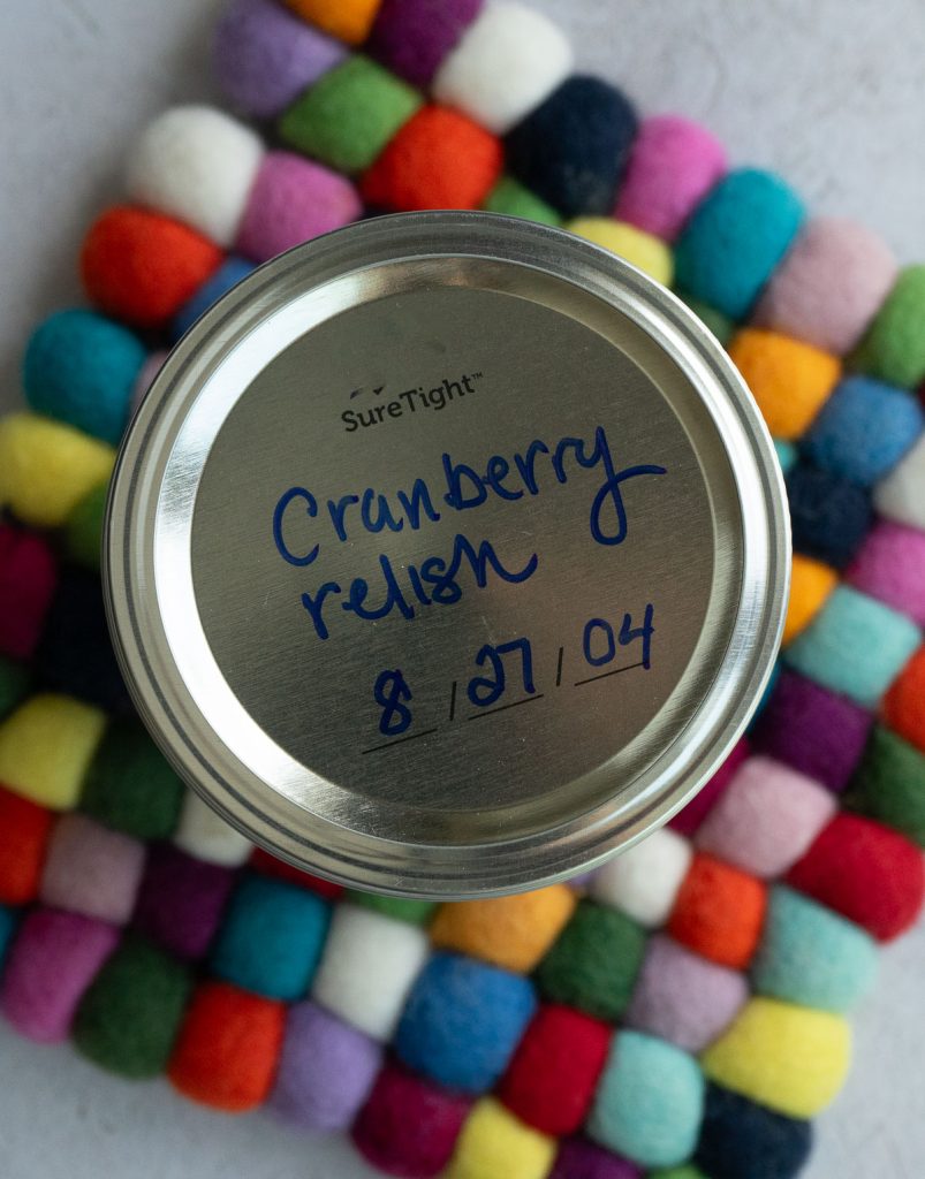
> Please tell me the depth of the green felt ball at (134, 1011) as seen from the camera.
approx. 28.8 centimeters
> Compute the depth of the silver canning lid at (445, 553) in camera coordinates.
approx. 25.1 centimeters
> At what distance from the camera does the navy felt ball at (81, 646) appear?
approx. 28.4 centimeters
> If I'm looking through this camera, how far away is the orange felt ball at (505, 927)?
approx. 28.5 centimeters
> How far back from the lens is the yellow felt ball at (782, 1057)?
approx. 28.6 centimeters
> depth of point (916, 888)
approx. 28.9 centimeters
